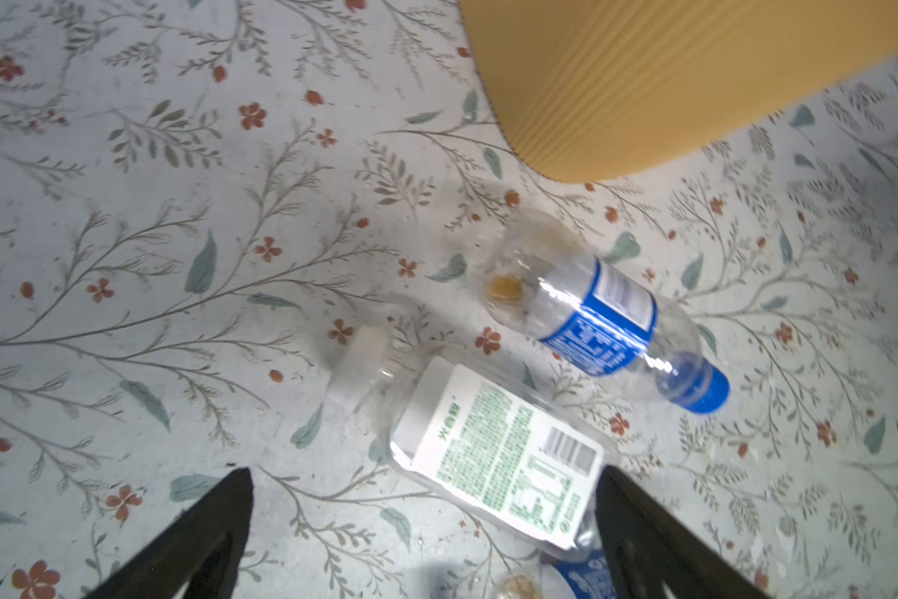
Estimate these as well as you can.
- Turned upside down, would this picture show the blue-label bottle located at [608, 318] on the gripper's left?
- Yes
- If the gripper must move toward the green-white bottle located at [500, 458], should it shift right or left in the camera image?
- Right
